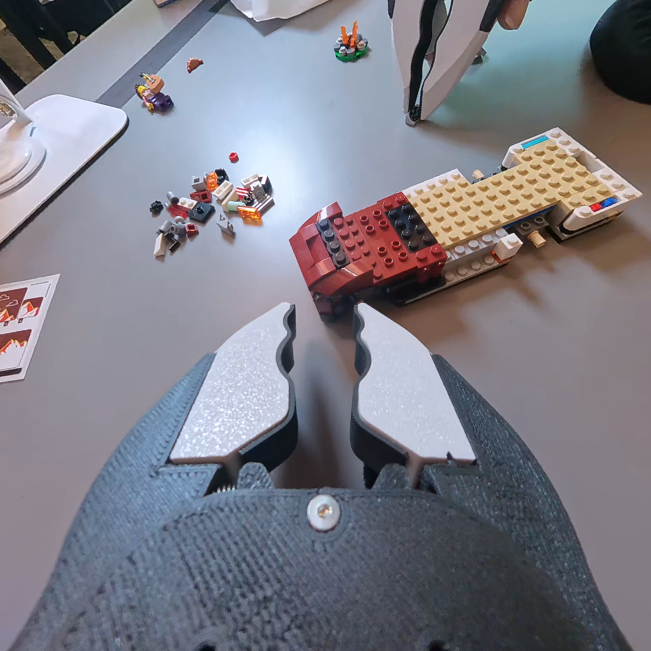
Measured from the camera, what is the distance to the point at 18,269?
0.735 feet

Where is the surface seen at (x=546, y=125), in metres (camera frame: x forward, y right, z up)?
(0.195, 0.158, 0.143)

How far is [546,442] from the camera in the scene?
12.4 centimetres

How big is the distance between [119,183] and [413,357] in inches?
11.88

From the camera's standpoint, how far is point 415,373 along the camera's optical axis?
0.087m

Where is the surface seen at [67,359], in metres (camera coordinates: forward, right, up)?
(0.182, -0.172, -0.023)

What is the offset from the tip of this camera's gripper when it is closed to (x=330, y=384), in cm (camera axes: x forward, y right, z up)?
(0.6, 0.3, -4.1)

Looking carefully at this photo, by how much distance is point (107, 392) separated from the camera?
0.169 m

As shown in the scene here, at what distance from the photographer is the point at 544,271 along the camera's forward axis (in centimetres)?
15.5

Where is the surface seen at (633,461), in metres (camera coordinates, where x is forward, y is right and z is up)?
(0.117, 0.131, -0.058)

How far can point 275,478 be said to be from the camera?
13.6 cm

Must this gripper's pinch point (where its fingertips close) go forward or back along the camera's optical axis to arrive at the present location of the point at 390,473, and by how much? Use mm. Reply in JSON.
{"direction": "back", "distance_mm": 85}

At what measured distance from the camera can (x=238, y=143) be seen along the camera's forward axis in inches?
9.59

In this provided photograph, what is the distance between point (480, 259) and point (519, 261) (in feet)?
0.079

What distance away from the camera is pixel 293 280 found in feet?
0.589

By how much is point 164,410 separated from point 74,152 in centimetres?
34.7

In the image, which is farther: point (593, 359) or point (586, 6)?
point (586, 6)

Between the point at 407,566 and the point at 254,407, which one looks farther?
the point at 254,407

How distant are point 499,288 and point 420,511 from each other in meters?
0.144

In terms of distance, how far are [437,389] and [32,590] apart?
0.700 feet

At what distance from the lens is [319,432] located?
5.56 inches

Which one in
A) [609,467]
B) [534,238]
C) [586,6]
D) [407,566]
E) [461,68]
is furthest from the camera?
[586,6]

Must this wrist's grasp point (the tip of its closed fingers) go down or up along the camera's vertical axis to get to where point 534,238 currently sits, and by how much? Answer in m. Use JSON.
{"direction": "up", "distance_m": 0.040}

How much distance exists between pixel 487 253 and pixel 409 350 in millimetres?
100

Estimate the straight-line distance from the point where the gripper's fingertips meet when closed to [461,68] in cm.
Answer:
19.0

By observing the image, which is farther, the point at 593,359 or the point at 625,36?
the point at 625,36

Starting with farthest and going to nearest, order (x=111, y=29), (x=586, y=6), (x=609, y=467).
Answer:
(x=111, y=29)
(x=586, y=6)
(x=609, y=467)
